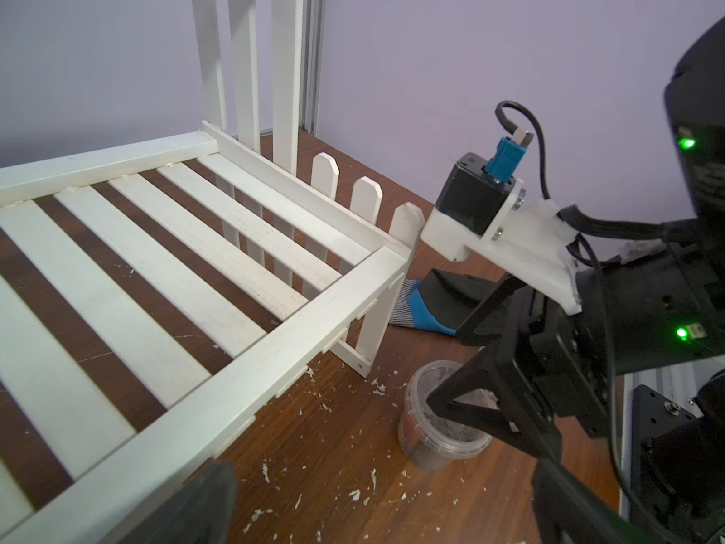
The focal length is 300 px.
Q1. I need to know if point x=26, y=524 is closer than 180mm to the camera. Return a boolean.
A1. True

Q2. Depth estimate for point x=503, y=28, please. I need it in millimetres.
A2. 459mm or so.

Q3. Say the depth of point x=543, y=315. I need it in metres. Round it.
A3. Roughly 0.15m from the viewpoint.

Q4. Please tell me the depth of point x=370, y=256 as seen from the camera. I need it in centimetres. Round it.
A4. Depth: 20cm.

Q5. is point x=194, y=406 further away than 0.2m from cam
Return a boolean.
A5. False

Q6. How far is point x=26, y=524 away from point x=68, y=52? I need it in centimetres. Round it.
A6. Straight line: 53cm.

